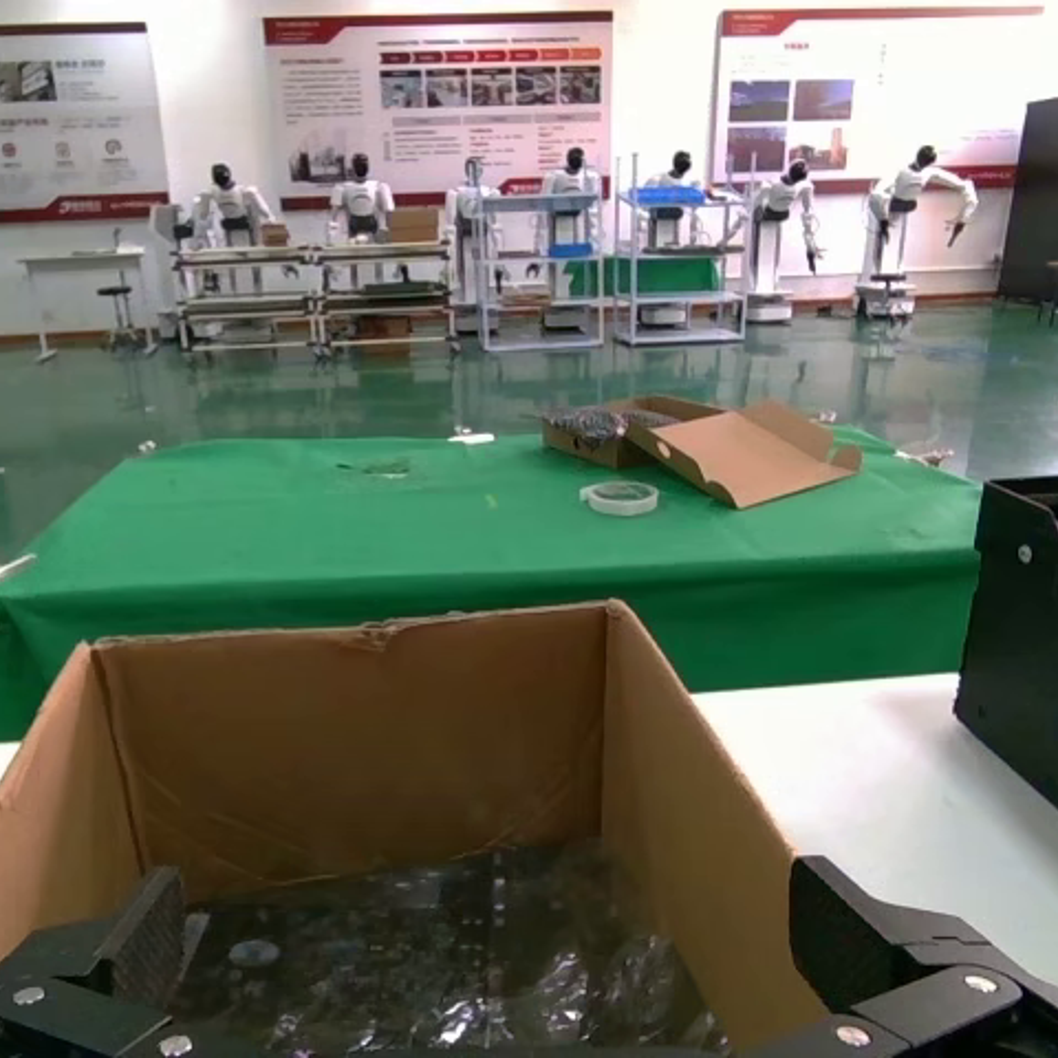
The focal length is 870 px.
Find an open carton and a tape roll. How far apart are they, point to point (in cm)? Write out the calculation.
Open carton: at (728, 450), depth ≈ 115.2 cm
Tape roll: at (620, 499), depth ≈ 108.6 cm
Offset in the image plane ≈ 17.0 cm
Depth offset = 115.2 - 108.6 = 6.6 cm
Total distance = √(offset in the image plane² + depth offset²) = √(17.0² + 6.6²) = 18.2 cm
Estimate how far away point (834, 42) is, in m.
6.730
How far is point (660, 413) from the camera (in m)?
1.377
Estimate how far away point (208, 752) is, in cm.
39.8
